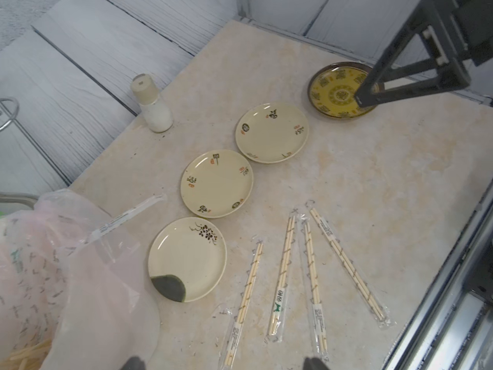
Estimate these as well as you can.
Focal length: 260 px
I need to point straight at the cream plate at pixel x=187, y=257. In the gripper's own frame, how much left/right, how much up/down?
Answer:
52 millimetres left, then 189 millimetres down.
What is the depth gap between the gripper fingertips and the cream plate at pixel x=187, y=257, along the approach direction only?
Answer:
338 millimetres.
